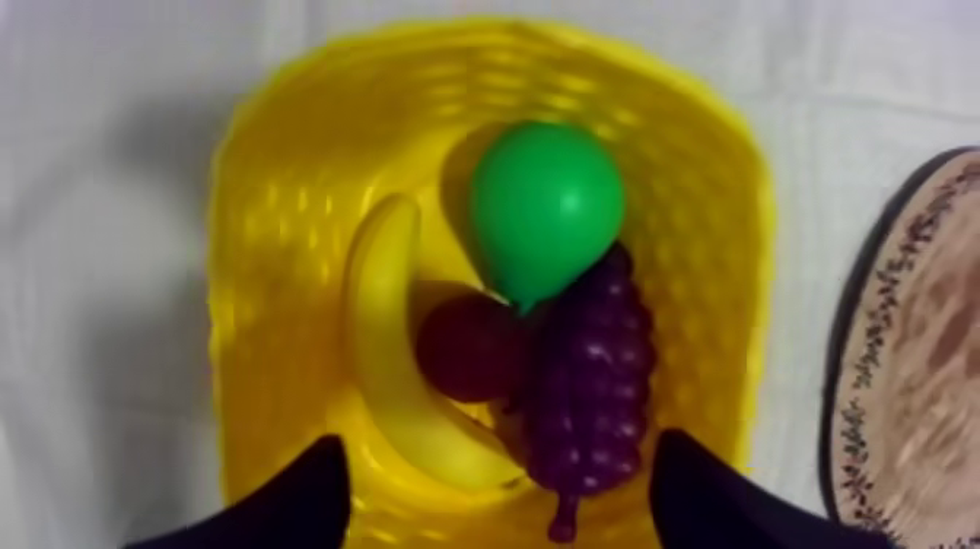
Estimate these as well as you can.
**After a 90-degree clockwise rotation of the image, is the green pear positioned below or above the curved yellow banana?**
Below

**Cropping in from just one edge, from which edge, bottom or top, would the green pear survive longer than the small red fruit located at 468,346?**
Bottom

**If your gaze crosses the photo side to side and lands on the green pear earlier than the curved yellow banana, which edge is it heading toward, left or right?**
Left

